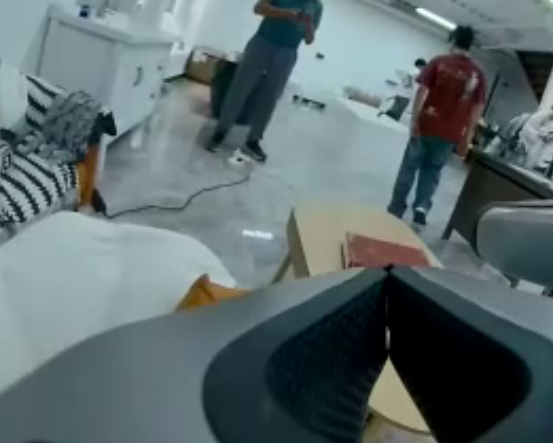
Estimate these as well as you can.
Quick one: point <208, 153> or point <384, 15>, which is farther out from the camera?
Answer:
point <384, 15>
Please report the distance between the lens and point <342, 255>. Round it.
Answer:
103 centimetres
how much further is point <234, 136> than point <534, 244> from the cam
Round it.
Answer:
306 centimetres
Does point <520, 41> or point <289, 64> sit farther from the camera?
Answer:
point <520, 41>
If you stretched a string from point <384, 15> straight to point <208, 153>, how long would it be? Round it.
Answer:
329 centimetres
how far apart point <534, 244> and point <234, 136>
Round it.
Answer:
321 centimetres
